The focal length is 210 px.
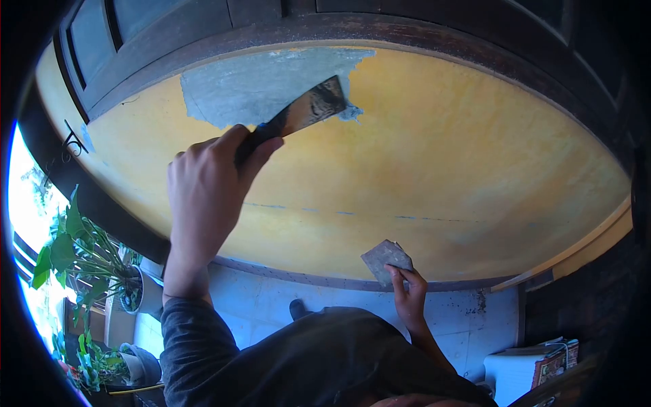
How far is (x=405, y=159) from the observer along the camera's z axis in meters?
0.30

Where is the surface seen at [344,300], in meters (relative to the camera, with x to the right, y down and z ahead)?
(0.113, 0.764, 1.397)

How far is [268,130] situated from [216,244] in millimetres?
135

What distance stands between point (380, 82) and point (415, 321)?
427mm

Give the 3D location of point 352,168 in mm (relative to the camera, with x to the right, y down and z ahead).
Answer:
(39, -46, 336)

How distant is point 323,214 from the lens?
48.6 cm

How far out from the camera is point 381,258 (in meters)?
0.42

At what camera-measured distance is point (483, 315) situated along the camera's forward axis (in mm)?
1090

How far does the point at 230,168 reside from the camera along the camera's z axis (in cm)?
17.7

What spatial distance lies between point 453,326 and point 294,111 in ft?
5.60

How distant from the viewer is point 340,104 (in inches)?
9.03

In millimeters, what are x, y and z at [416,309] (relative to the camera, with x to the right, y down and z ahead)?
(176, 227, 349)

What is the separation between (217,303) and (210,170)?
5.865ft

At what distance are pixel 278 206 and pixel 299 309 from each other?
1.31 m

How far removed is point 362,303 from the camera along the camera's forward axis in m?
1.35

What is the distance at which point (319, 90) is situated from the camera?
207 mm

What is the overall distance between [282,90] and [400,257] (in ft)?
1.22

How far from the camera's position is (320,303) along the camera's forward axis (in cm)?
138.2
